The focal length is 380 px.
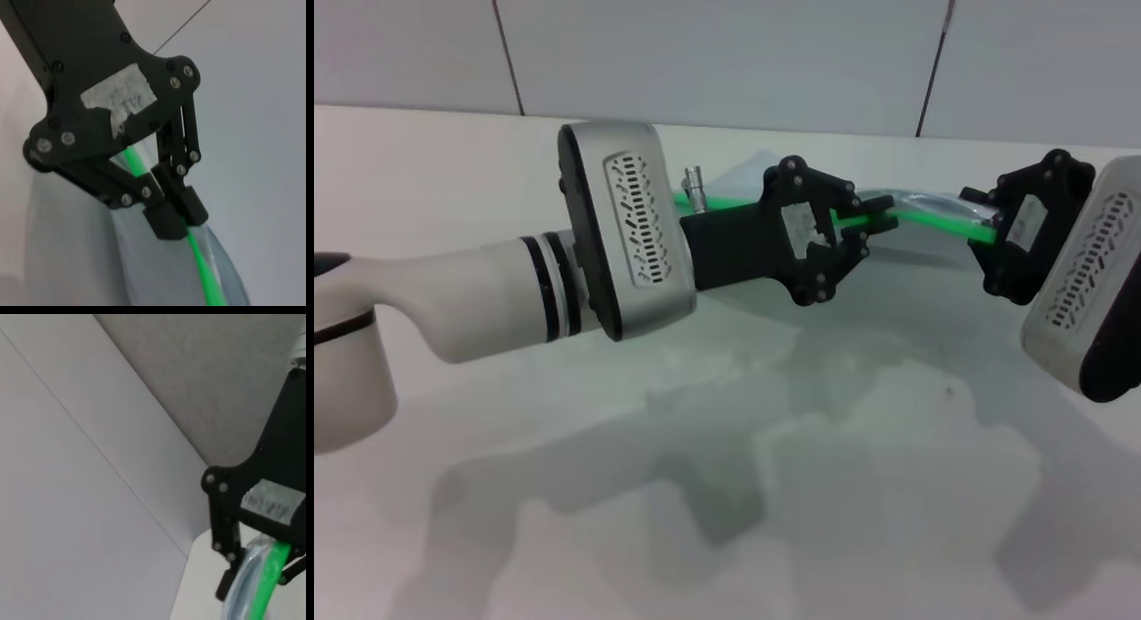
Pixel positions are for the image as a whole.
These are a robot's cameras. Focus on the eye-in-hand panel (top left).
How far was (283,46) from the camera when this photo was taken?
46.0 centimetres

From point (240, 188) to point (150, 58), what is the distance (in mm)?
369

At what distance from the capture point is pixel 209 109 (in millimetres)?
513

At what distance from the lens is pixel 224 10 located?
526mm

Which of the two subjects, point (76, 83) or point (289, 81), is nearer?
point (76, 83)

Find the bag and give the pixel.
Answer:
(157,267)

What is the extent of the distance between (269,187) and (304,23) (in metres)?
0.191

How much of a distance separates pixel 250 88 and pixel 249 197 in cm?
13.5

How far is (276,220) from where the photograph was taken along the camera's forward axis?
43.3 cm

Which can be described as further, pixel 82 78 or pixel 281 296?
pixel 281 296

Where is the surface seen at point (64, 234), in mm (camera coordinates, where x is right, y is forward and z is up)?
(-74, 327, -69)

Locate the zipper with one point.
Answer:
[203, 267]

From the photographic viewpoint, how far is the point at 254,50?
1.593 ft

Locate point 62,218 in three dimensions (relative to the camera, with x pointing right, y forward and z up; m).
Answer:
(-0.078, 0.335, -0.057)

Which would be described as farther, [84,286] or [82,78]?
[84,286]

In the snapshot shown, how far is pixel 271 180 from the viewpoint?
44.3cm

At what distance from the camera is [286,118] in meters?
0.443

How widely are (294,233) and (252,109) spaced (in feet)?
0.498

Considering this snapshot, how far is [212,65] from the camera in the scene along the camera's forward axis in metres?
0.523
